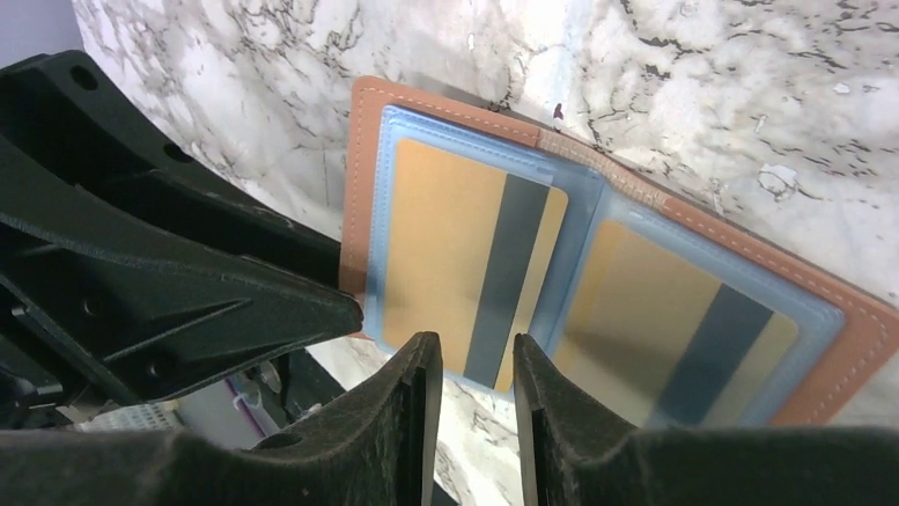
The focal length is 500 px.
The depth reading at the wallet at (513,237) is 15 centimetres.
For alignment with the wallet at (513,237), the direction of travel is right.
